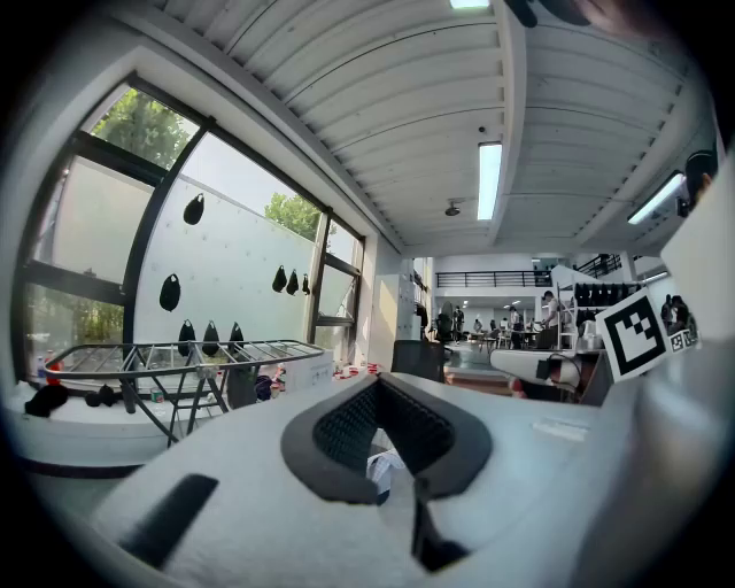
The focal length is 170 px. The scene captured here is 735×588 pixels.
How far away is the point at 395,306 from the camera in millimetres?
2534

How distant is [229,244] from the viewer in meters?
1.195

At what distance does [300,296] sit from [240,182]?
1.338m

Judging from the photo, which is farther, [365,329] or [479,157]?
[365,329]

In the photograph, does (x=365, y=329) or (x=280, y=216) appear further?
(x=365, y=329)

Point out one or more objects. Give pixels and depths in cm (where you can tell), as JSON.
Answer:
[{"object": "drying rack", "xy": [173, 356]}, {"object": "chair", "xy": [418, 358], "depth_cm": 150.3}]

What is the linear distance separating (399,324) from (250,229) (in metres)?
2.219

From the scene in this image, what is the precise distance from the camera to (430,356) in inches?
58.46

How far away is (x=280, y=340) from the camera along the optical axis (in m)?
1.183

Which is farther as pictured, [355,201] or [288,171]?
[355,201]

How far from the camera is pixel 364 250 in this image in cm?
299.3

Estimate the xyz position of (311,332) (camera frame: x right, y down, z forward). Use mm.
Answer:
(-718, 503, 1931)

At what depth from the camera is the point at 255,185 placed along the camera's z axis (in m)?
1.355

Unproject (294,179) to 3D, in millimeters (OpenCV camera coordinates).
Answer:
(-895, -1249, 1683)

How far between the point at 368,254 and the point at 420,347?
1.882 meters

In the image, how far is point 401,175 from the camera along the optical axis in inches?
74.87

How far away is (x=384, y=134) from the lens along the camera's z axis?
1380 mm

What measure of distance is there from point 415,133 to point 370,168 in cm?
68.6
